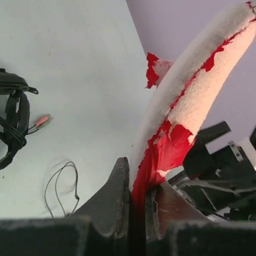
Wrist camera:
<question>Depth of the headband at [193, 95] from the viewer, in millimeters?</question>
<answer>94 mm</answer>
<question>The point at [55, 178] — depth, in millimeters?</question>
<answer>597 mm</answer>
<question>Which is farther out, the point at [23, 209] or the point at [179, 209]?</question>
<answer>the point at [23, 209]</answer>
<question>How far does the camera sit from the point at [162, 100], in millimeters?</question>
<answer>96 mm</answer>
<question>Who's farther from the camera here, the point at [4, 210] or the point at [222, 5]?</question>
<answer>the point at [222, 5]</answer>
<question>How much distance lies between the point at [55, 178] and the headband at [193, 95], point to point, in millimeters?</question>
<answer>541 mm</answer>
<question>Depth to the point at [84, 133], please. I need it in millimeters.</question>
<answer>682 mm</answer>
